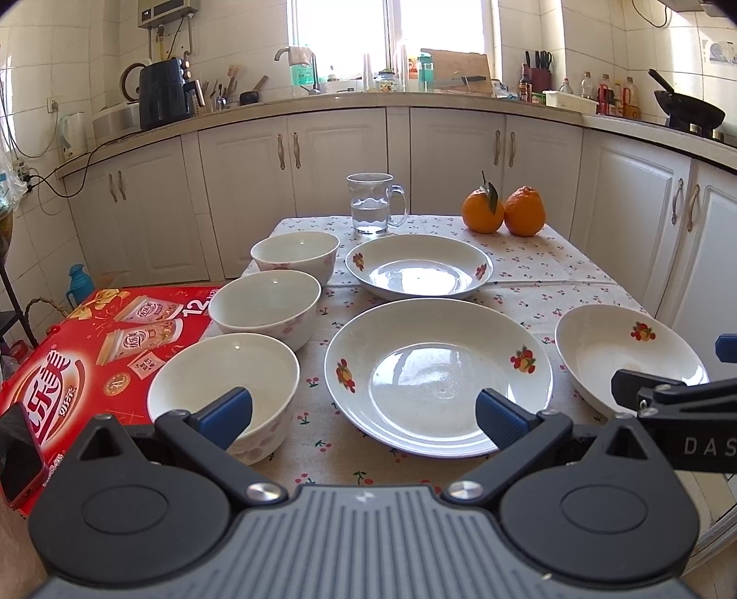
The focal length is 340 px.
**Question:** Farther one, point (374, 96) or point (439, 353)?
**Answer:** Point (374, 96)

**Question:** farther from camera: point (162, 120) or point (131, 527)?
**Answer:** Point (162, 120)

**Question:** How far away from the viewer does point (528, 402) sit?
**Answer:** 23.1 cm

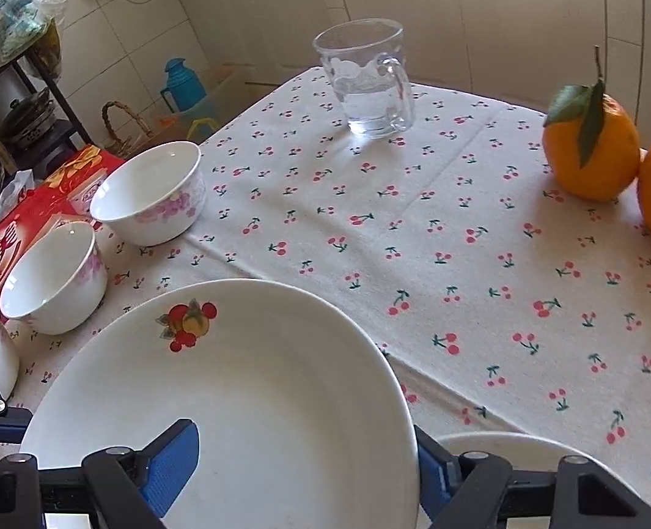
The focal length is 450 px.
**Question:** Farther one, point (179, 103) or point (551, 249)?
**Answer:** Point (179, 103)

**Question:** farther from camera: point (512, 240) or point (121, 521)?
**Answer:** Point (512, 240)

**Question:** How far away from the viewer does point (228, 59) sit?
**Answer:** 179.0 cm

